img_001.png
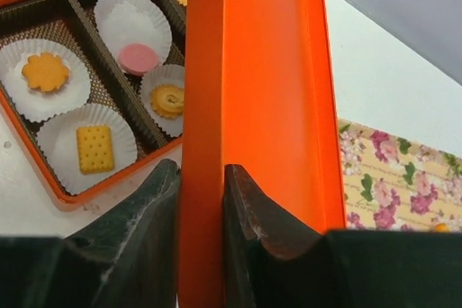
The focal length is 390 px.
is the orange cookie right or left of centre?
left
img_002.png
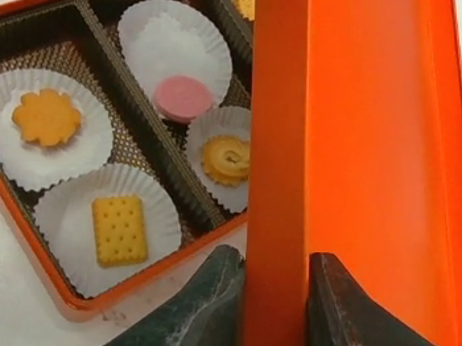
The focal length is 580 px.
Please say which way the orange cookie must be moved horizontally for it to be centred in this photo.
right
